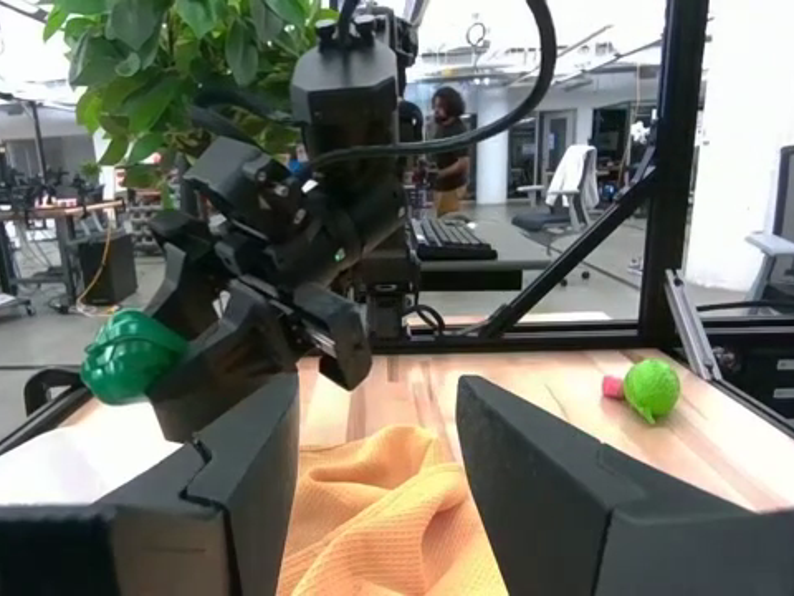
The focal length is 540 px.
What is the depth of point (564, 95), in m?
4.48
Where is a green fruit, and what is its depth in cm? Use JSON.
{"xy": [650, 381], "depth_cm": 55.3}
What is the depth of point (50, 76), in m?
4.76
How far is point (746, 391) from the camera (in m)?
0.73
